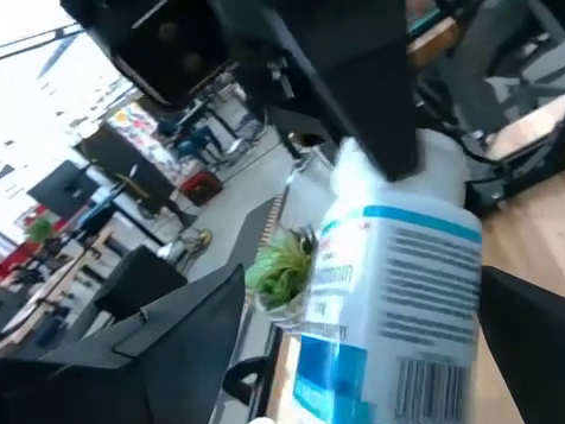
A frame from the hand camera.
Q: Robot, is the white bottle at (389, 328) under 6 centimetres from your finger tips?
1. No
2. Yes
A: 2
